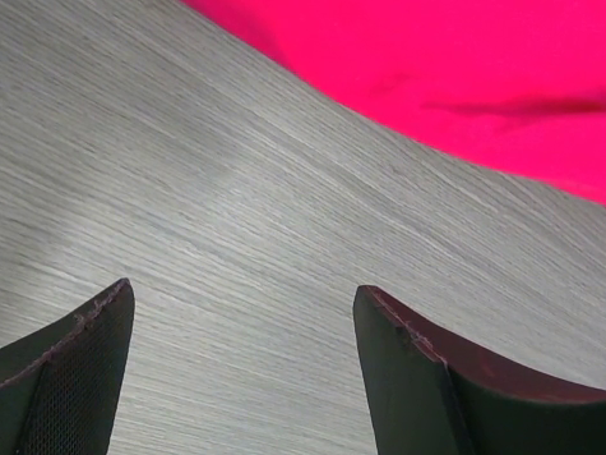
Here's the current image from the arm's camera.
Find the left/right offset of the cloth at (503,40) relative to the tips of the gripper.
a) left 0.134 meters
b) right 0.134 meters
b)
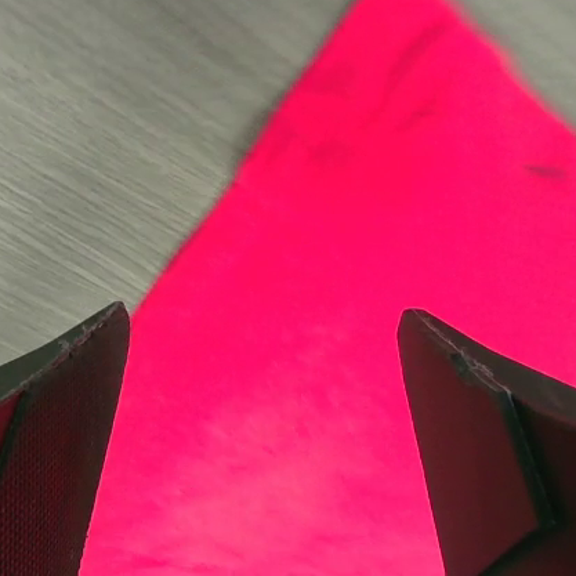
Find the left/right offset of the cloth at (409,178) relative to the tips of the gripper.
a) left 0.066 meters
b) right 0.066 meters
b)
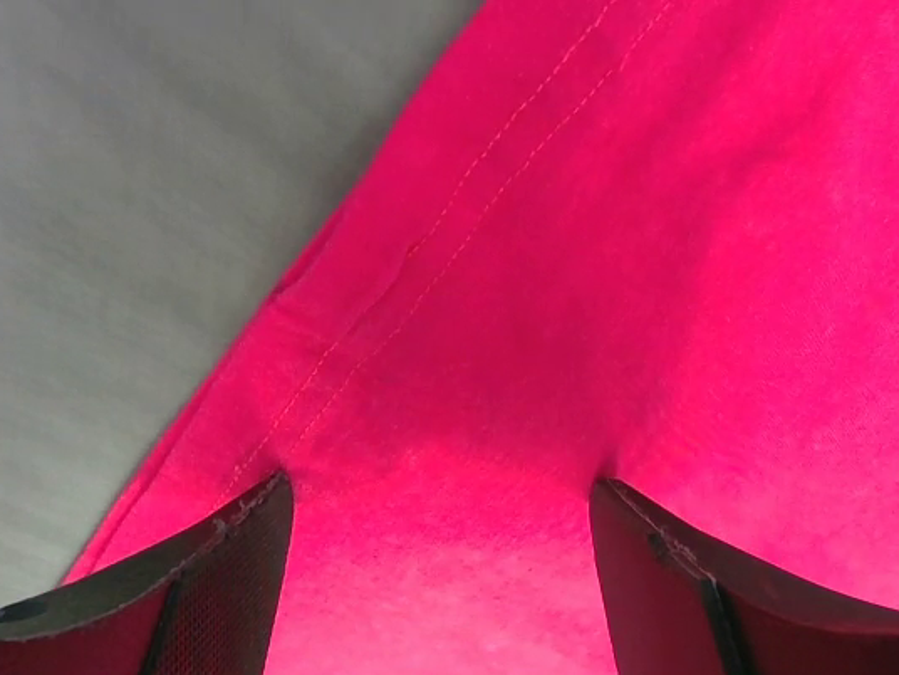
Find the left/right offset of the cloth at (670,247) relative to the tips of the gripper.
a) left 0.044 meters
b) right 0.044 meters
b)
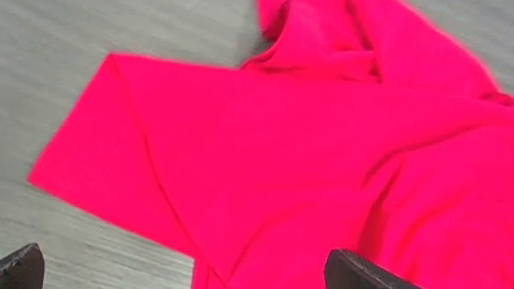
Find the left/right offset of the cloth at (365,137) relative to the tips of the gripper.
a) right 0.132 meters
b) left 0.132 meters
a)
